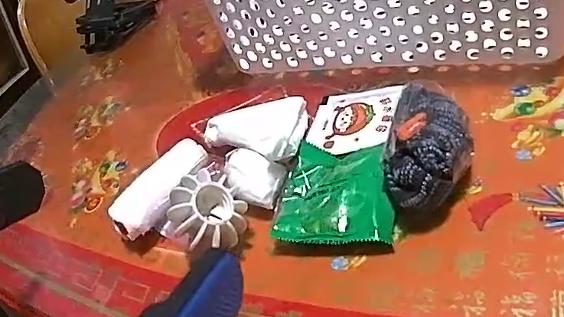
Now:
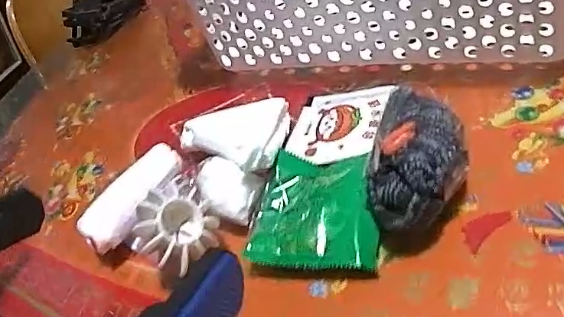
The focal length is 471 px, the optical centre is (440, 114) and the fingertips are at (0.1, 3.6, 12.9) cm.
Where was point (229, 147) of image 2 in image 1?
[254, 139]
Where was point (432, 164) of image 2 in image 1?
[442, 148]
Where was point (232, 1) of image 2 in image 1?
[252, 9]
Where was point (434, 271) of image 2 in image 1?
[444, 245]
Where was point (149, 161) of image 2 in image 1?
[175, 155]
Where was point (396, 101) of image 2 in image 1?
[409, 96]
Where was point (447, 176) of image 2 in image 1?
[455, 160]
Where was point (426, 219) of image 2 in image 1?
[437, 199]
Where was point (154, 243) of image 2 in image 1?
[187, 225]
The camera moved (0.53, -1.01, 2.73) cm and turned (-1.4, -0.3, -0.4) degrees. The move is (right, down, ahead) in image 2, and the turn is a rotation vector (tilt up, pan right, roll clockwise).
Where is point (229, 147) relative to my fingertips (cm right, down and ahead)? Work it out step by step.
Same point in image 1: (254, 139)
Lens distortion: too large to triangulate
Estimated depth ≈ 23.9 cm
Right of the camera ≈ -11.6 cm
Down from the camera ≈ 1.8 cm
Offset = (right, down, depth) - fingertips = (-11.6, 1.8, 23.9) - (0.1, 3.6, 12.9) = (-11.7, -1.8, 11.0) cm
Between the fingers? no
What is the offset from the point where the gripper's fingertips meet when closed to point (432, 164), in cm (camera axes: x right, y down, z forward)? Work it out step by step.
Same point in image 1: (442, 148)
Lens distortion: small
Corrected for the turn = (442, 148) rotated by (1.4, 0.3, 0.4) degrees = (444, 136)
Shift in y = 136 - 164 = -28 px
Pixels from centre = 136 - 114 = 22 px
Depth = (focal length × move down - pixels from centre × move ahead) / shift = (471 × (-1.01) - 22 × 2.73) / (-28) = (-475.71 - 60.06) / (-28) = -535.77 / (-28) = 19.1 cm
Right of the camera = (x - centre x) × depth / focal length = (432 - 440) × 19.1 / 471 = -0.3 cm
Down from the camera = (y - centre y) × depth / focal length = (164 - 114) × 19.1 / 471 = 2.0 cm
Offset = (right, down, depth) - fingertips = (-0.3, 2.0, 19.1) - (0.1, 3.6, 12.9) = (-0.4, -1.6, 6.2) cm
Between the fingers? no
